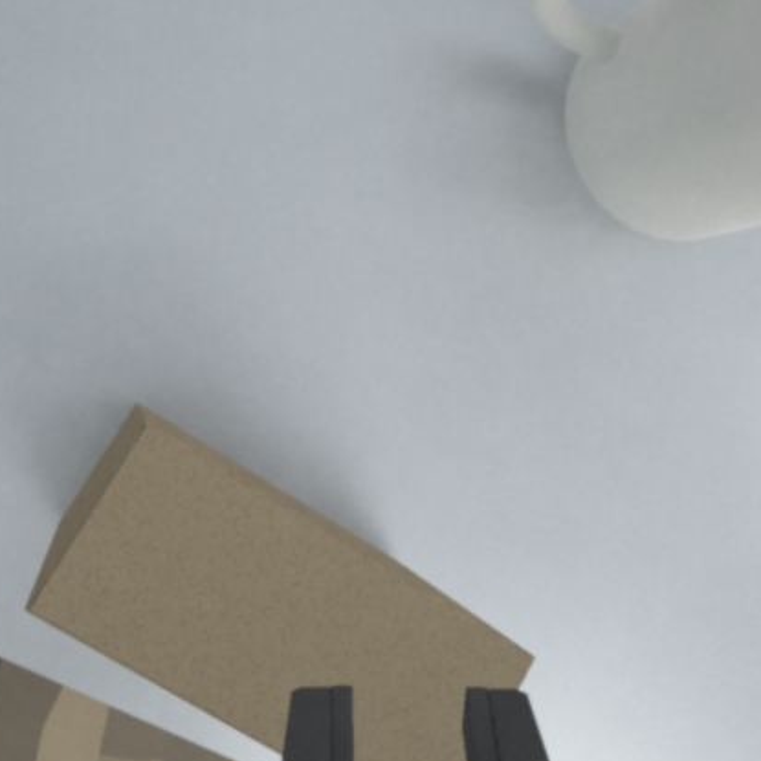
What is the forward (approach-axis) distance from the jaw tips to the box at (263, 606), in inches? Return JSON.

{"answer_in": 1.8}

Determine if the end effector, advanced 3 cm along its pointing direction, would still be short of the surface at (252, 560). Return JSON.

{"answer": true}

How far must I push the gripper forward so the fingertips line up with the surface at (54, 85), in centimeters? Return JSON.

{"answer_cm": 18.0}

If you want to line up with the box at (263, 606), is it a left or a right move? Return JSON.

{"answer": "left"}

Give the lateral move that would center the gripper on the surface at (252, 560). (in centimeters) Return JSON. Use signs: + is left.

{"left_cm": 2.3}

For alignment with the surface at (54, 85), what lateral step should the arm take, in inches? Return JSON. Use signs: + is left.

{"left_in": 3.3}

